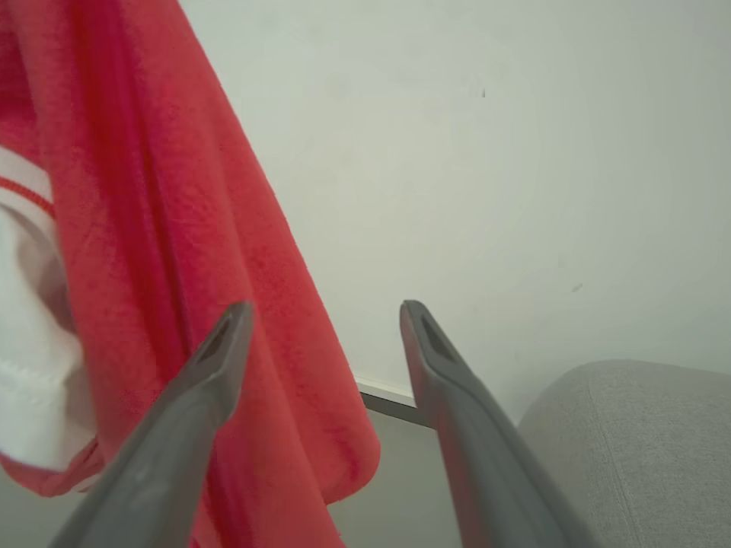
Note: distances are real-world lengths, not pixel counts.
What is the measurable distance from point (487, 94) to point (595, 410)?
393 millimetres

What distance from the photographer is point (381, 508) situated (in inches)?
22.13

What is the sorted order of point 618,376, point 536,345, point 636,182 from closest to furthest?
point 618,376, point 636,182, point 536,345

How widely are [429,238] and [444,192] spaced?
0.072 meters

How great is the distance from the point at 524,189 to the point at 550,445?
325 mm

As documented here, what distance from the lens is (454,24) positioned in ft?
1.564

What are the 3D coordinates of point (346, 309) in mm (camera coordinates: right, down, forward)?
(-36, 65, 670)

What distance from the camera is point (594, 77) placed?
0.454 meters

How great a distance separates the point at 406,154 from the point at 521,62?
0.173m

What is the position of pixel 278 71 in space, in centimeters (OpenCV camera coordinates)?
(-13.1, -30.2, 55.9)

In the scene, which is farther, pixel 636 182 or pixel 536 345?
pixel 536 345

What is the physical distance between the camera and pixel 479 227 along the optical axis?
0.553 metres

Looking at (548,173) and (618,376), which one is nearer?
(618,376)

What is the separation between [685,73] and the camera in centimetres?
42.7

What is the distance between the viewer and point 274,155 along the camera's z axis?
0.607 meters

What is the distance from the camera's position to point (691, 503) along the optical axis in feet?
0.841

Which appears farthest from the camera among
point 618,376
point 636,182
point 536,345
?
point 536,345

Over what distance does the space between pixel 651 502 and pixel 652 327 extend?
0.338 m

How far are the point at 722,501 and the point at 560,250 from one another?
341 mm

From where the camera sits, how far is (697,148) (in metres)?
0.447

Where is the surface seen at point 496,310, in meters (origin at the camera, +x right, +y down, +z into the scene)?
(0.206, 0.058, 0.589)

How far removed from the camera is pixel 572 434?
0.364 meters

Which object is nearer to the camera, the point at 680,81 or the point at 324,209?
the point at 680,81
